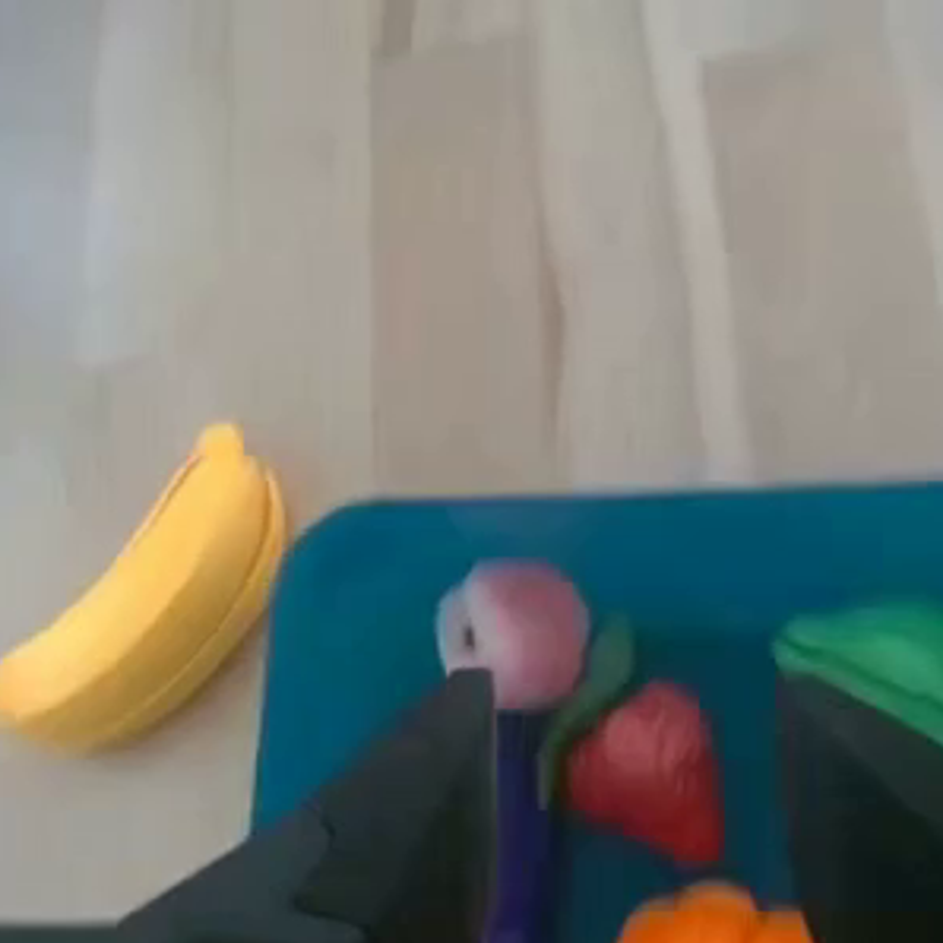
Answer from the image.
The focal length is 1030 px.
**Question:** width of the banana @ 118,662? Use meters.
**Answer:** It measures about 0.034 m.

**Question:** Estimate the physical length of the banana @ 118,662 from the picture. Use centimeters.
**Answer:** Roughly 8.5 cm at its longest.

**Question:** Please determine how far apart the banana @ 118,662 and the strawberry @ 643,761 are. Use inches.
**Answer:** Around 5.0 in, point to point.

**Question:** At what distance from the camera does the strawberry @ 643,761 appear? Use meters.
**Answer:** 0.203 m, roughly.

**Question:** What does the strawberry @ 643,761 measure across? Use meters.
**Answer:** 0.029 m or so.

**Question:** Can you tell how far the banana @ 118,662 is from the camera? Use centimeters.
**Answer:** Looks like 24.2 cm.

